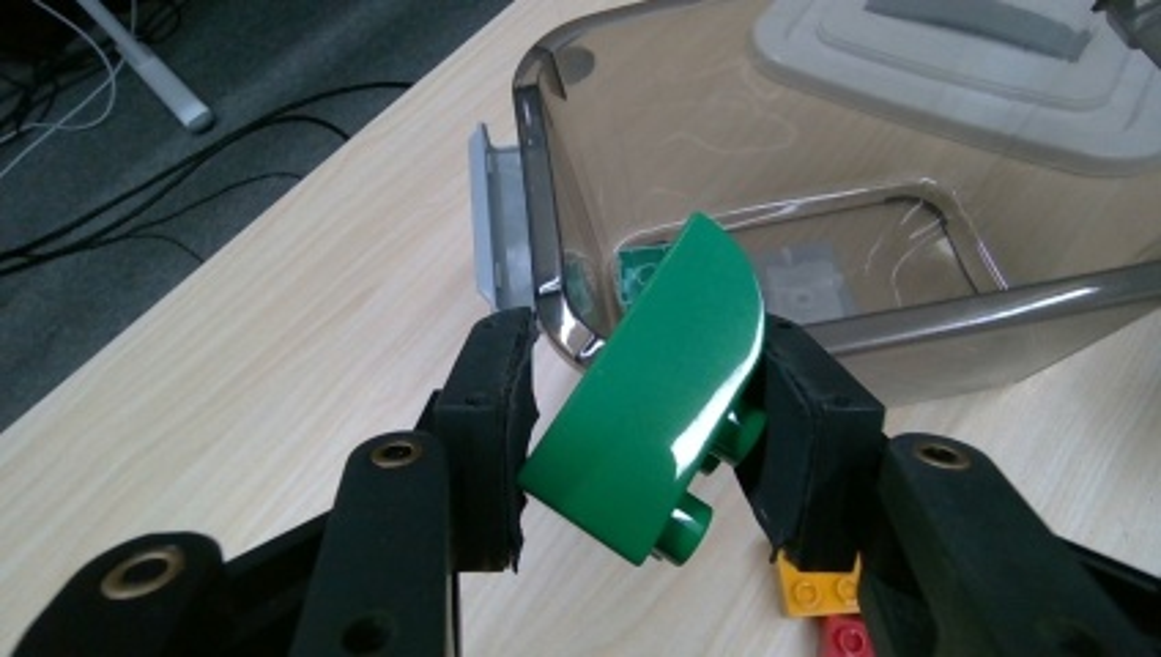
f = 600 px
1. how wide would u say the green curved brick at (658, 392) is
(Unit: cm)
2.7 centimetres.
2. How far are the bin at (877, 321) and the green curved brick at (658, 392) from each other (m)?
0.103 metres.
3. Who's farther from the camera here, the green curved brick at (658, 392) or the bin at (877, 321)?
The bin.
